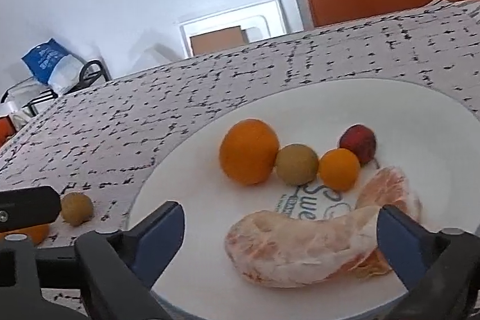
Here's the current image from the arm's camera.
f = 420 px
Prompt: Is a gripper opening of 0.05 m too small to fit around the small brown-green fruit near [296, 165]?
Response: Nope

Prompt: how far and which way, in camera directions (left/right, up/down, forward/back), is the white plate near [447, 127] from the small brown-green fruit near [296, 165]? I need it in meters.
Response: 0.087 m right / 0.023 m up / 0.023 m back

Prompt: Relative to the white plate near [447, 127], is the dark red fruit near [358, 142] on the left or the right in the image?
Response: Left

